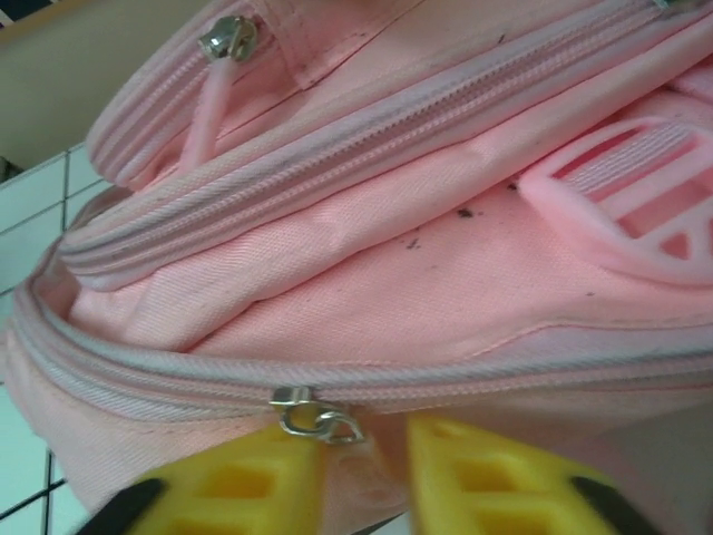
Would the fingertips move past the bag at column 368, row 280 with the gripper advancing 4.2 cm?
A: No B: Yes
B
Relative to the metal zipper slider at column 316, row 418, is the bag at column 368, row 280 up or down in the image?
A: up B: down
A
